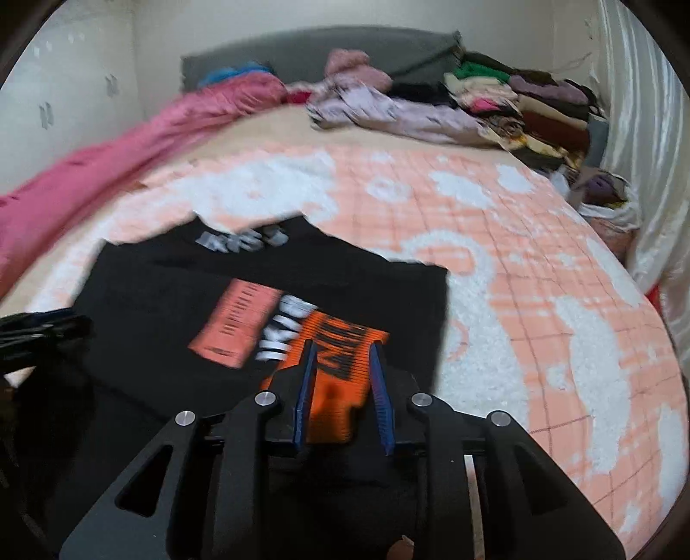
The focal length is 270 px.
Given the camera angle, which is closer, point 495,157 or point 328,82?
point 495,157

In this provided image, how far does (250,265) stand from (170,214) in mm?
238

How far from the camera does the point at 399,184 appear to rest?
0.371 metres

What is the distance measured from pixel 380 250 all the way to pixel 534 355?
0.561 ft

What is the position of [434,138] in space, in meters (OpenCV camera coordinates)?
(0.240, -0.379, 0.591)

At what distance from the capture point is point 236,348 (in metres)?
0.164

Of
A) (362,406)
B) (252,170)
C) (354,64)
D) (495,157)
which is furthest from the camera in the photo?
(354,64)

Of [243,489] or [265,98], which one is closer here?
[243,489]

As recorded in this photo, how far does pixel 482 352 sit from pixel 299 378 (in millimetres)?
137

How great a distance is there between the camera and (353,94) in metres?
0.752

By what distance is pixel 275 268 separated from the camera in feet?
0.721

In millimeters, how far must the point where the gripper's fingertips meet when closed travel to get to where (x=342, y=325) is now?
41

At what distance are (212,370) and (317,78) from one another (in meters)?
1.929

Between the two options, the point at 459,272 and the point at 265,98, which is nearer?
the point at 459,272

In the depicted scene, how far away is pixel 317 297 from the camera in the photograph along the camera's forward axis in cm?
19.5

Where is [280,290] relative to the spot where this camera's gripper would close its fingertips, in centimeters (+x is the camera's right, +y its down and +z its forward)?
(-4.9, -3.1, 7.2)

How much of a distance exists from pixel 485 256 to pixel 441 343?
5.23 inches

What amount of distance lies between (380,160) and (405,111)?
1.484 ft

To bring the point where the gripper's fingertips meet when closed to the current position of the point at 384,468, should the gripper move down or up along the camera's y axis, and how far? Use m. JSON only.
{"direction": "down", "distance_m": 0.052}

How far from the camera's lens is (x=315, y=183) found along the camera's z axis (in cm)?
37.3

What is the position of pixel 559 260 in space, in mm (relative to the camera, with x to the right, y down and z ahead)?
(263, -27, 241)

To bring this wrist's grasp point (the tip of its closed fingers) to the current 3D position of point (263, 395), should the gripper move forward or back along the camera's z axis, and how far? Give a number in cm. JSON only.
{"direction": "back", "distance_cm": 5.4}

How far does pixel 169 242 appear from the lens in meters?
0.248

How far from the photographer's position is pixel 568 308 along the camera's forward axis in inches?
7.40

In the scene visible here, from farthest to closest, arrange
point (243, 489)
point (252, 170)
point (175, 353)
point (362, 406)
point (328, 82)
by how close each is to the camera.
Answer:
point (328, 82)
point (252, 170)
point (175, 353)
point (362, 406)
point (243, 489)

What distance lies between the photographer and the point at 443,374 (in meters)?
0.156

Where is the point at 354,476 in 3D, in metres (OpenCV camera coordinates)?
(0.005, 0.093, 0.102)
